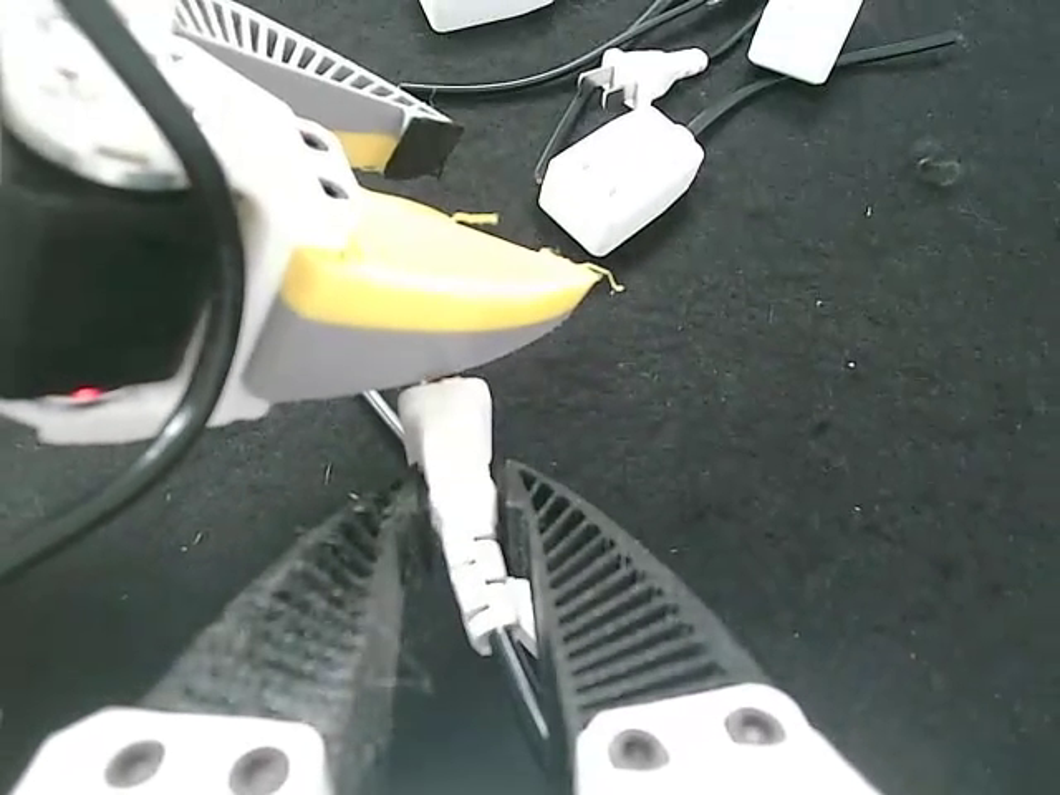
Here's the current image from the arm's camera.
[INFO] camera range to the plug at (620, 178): 0.224 meters
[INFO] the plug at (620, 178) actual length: 0.052 meters
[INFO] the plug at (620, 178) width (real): 0.032 meters
